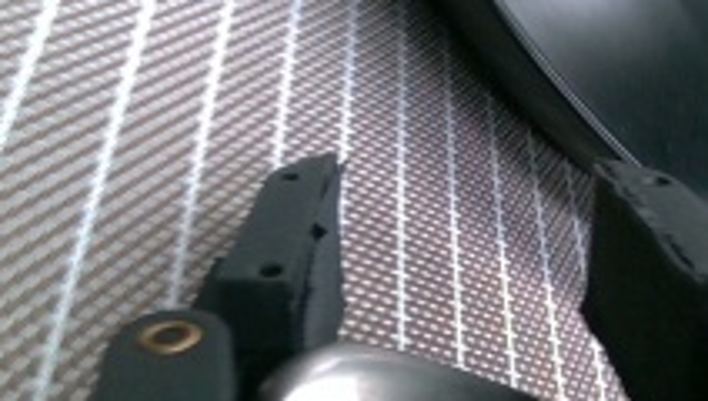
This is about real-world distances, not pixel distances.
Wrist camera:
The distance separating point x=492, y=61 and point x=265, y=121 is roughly 5.2cm.
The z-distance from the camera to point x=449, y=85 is 15.9cm.
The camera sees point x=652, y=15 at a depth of 23.2cm.
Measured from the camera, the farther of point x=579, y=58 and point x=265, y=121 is point x=579, y=58.
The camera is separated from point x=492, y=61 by 14.7cm.
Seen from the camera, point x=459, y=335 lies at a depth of 12.8cm.
